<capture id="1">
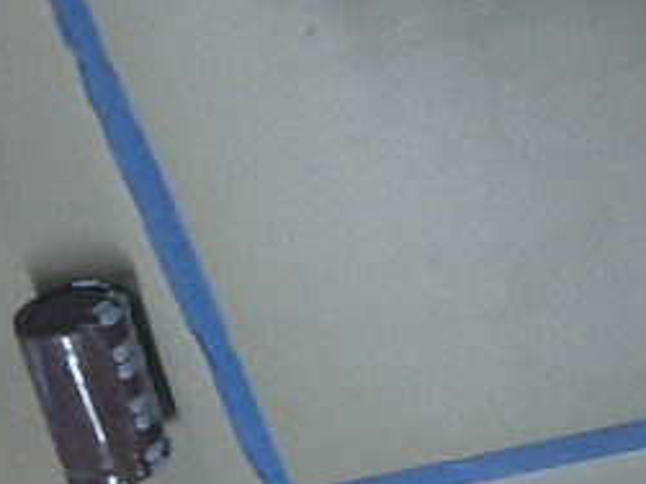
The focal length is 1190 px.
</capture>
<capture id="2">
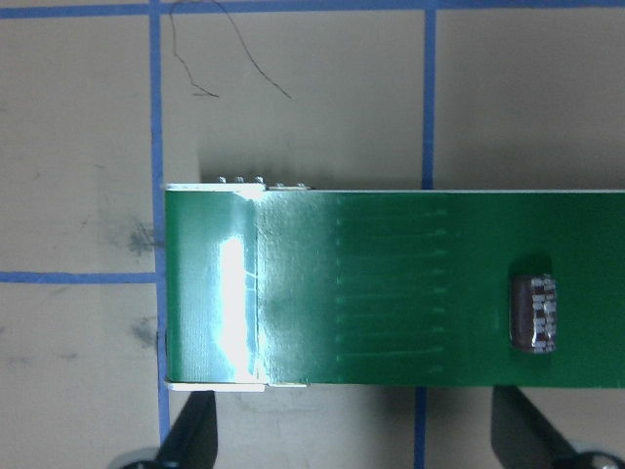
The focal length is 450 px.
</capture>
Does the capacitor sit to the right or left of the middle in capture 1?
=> left
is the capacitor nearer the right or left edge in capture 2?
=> right
